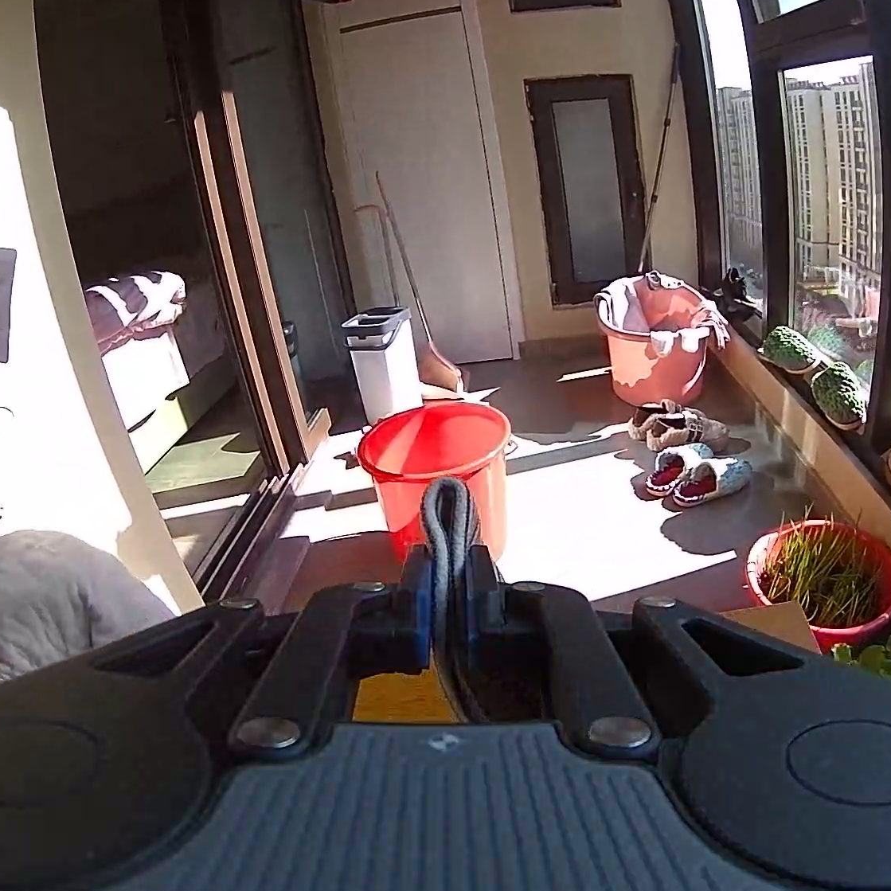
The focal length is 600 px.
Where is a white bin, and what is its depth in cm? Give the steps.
Location: (378, 335)
Edges: (354, 370), (415, 355)
Size in the image = √((415 - 354)² + (370 - 355)²) = 63 px
True size ≈ 22.1 cm
Depth = focal length × true size / size in the image = 600 × 22.1 / 63 = 210.5 cm
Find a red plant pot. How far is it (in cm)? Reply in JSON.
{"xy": [763, 551], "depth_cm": 104.0}
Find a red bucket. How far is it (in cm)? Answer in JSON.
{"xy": [435, 439], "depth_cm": 141.3}
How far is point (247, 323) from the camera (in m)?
1.596
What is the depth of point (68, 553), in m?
0.426
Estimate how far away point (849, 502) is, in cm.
111.3
